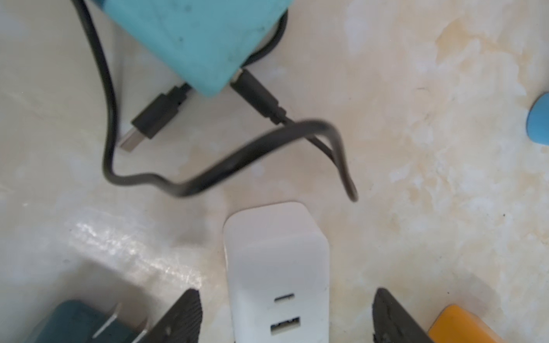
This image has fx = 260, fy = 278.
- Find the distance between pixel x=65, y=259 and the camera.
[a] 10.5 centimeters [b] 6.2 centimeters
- [a]
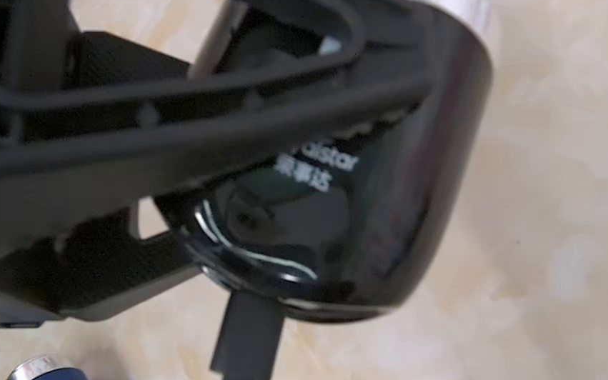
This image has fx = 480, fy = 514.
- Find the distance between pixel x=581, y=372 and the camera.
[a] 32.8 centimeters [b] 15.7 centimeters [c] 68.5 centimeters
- [b]
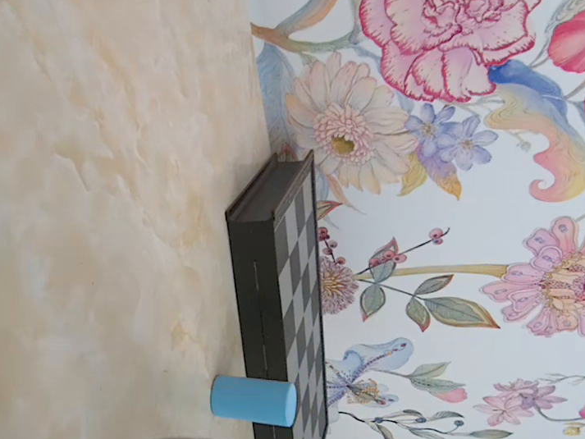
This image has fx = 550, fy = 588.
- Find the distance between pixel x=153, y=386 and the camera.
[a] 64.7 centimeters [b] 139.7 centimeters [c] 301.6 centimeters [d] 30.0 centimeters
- [d]
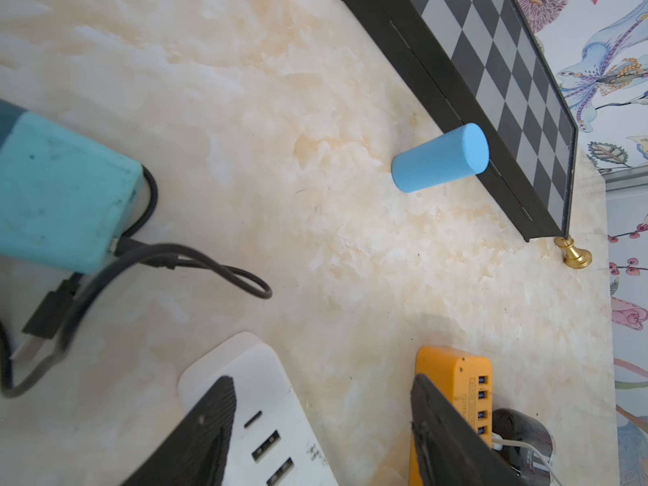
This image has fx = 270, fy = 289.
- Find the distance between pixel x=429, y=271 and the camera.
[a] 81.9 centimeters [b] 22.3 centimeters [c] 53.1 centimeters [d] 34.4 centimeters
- [b]
